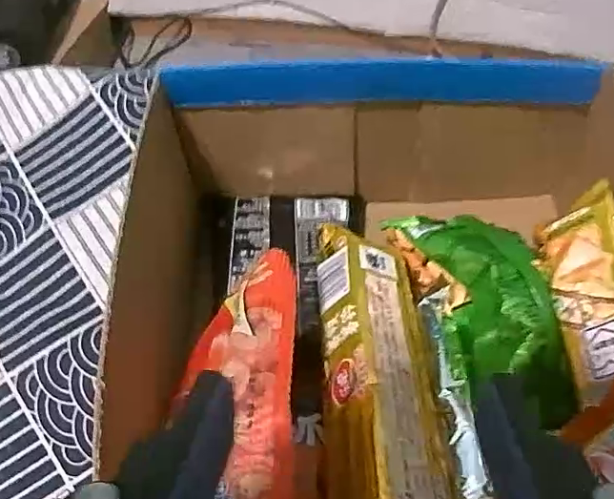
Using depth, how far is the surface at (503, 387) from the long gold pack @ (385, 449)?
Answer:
97 millimetres
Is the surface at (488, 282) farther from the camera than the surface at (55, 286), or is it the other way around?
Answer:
the surface at (55, 286)
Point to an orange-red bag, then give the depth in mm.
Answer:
(252, 449), 171 millimetres
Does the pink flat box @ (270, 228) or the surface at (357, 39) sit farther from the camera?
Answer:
no pink flat box in view
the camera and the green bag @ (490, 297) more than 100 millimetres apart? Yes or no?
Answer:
yes
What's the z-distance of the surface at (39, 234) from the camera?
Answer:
346 millimetres
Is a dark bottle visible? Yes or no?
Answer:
no
